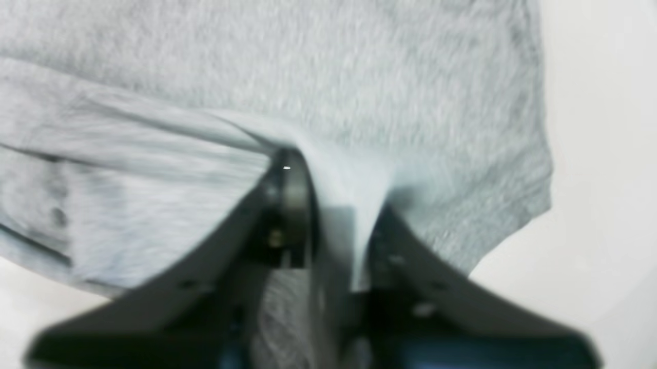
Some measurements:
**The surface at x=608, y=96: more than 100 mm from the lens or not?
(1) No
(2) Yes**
(2)

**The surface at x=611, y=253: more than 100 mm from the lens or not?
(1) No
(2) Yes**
(2)

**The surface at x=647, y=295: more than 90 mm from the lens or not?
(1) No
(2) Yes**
(2)

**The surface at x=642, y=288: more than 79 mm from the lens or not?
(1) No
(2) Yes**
(2)

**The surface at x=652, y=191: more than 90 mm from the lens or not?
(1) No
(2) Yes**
(2)

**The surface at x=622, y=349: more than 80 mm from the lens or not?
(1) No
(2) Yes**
(2)

